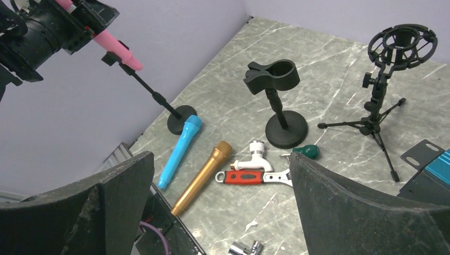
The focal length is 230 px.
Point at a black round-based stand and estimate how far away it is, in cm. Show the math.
Location: (186, 111)
Edge pixels: (170, 130), (190, 106)
Size in pixels = sqrt((190 - 170)^2 + (130 - 106)^2) = 31 px
True size: about 10.6 cm
Distance from the camera = focal length * true size / size in pixels = 230 * 10.6 / 31 = 78.6 cm
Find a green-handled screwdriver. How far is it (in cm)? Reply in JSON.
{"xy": [310, 151], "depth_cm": 53.1}
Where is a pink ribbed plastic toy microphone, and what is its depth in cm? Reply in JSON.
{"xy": [113, 44], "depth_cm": 49.9}
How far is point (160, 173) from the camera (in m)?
0.71
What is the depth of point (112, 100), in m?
0.74
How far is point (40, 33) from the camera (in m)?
0.35
